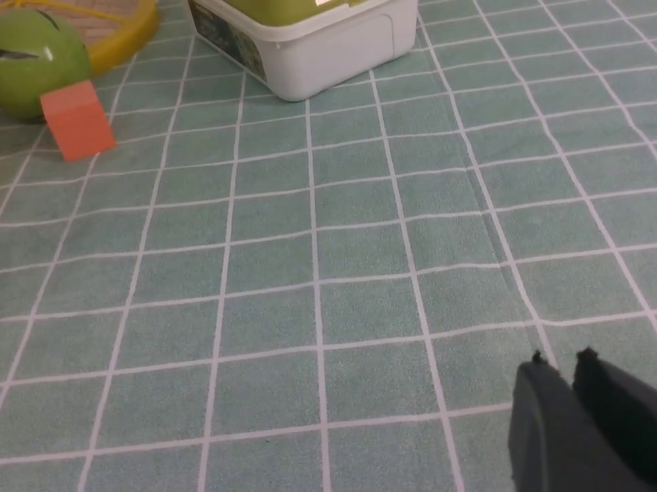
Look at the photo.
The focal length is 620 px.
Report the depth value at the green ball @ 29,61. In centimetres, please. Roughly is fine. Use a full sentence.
From the lens, the green ball @ 29,61 is about 42 cm away.
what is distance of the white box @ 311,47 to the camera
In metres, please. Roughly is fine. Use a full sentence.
The z-distance from the camera to the white box @ 311,47 is 0.42 m.
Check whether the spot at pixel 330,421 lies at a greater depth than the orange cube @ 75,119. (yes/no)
no
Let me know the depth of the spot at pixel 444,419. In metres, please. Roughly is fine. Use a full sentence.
The spot at pixel 444,419 is at a depth of 0.25 m.
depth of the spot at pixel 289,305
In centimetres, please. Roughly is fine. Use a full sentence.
The spot at pixel 289,305 sits 30 cm from the camera.
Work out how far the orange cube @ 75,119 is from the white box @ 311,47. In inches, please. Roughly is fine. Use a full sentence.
Measured in 3D, the distance from the orange cube @ 75,119 to the white box @ 311,47 is 6 in.
